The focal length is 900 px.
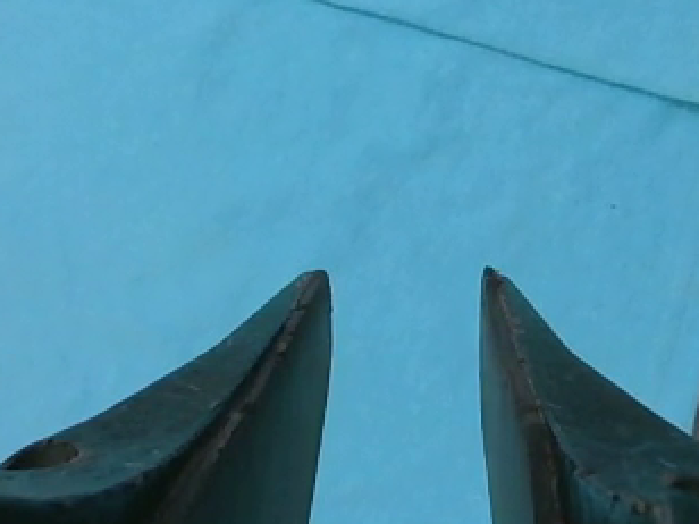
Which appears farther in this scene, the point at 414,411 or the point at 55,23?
the point at 55,23

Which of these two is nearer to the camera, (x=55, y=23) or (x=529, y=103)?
(x=529, y=103)

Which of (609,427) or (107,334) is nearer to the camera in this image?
(609,427)

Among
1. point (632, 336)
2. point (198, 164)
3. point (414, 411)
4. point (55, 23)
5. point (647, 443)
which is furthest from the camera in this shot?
point (55, 23)

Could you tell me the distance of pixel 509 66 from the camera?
0.934ft

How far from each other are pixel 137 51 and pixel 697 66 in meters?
0.20

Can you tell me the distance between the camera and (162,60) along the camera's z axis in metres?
0.33

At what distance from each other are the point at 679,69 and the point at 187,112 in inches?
6.78

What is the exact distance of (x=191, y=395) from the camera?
0.316 ft

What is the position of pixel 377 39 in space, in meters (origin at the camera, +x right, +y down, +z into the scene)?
(0.010, -0.077, 0.302)

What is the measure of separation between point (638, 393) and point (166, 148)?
184 millimetres

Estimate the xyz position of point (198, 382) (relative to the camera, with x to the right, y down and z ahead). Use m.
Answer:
(-0.016, 0.013, 0.101)

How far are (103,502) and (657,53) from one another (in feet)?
0.82

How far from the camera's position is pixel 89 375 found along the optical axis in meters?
0.33

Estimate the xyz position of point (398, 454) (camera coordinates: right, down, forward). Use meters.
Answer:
(0.016, 0.060, 0.288)

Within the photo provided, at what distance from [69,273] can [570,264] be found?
0.599ft

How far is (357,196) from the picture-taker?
0.985 ft

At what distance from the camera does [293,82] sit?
0.31 metres

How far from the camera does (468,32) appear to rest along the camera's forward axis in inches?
11.40

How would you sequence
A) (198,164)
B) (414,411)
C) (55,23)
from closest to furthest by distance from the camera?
(414,411)
(198,164)
(55,23)

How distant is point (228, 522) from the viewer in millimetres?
87

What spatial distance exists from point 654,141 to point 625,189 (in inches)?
0.68

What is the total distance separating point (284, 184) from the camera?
0.31m
